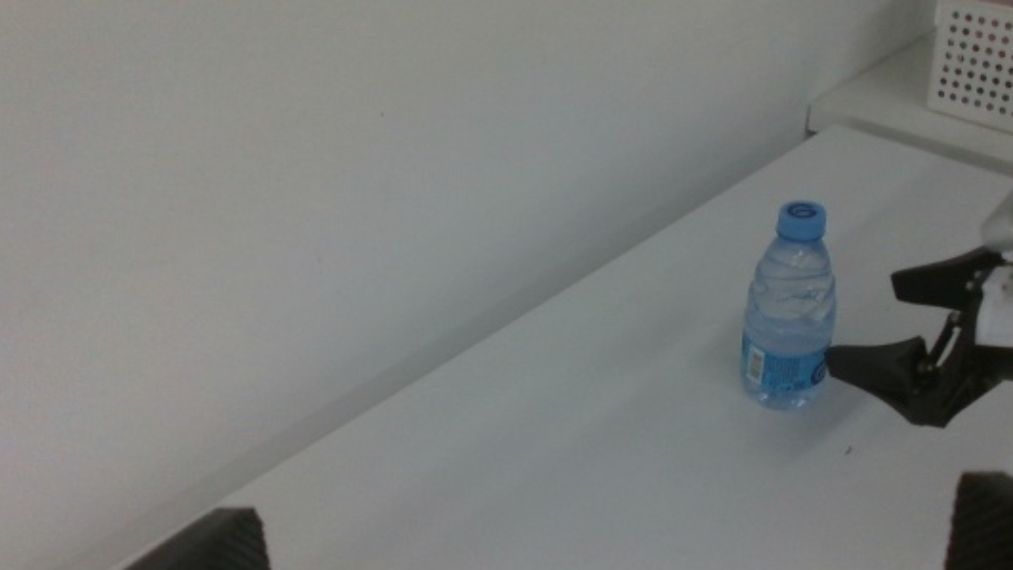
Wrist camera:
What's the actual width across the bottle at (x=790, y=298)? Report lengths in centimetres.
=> 6.1 centimetres wide.
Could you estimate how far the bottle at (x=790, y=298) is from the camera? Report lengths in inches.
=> Roughly 23.9 inches.
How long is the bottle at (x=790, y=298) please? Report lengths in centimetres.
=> It measures roughly 15.6 centimetres.
